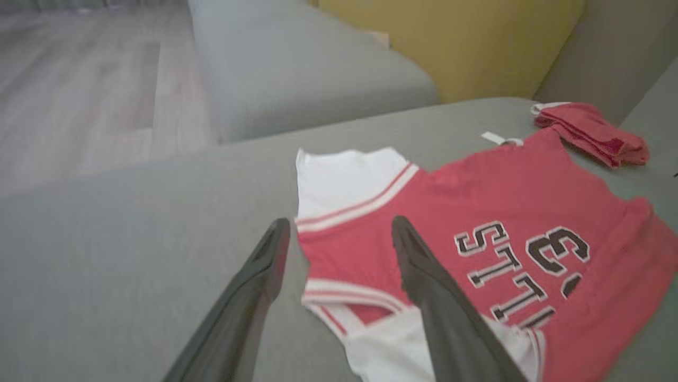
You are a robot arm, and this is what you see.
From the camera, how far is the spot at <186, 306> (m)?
Close to 0.196 metres.
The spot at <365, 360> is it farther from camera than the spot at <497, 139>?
Nope
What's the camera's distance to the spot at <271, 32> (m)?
The spot at <271, 32> sits about 0.766 metres away.
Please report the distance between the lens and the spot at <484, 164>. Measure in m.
Its depth is about 0.334 metres.
